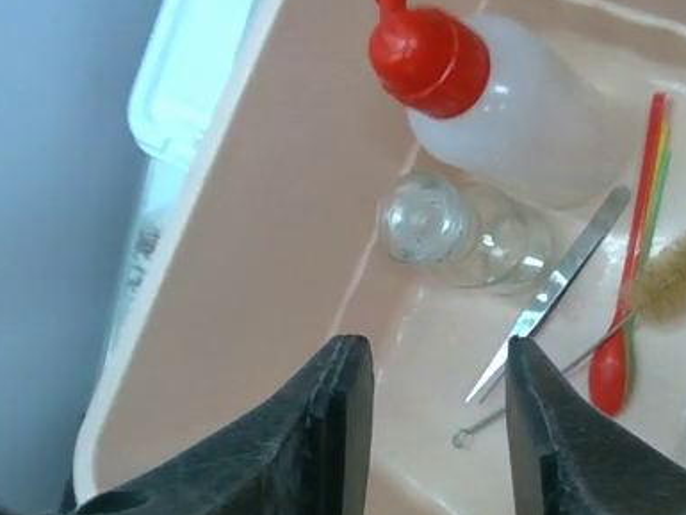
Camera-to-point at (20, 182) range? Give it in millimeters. 542
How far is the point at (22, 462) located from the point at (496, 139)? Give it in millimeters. 453
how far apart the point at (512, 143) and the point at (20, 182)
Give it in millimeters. 379
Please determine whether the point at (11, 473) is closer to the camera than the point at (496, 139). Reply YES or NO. NO
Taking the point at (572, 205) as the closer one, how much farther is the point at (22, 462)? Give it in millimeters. 230
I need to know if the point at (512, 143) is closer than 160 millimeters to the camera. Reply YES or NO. NO
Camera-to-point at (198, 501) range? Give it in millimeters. 75
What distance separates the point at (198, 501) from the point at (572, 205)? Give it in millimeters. 302
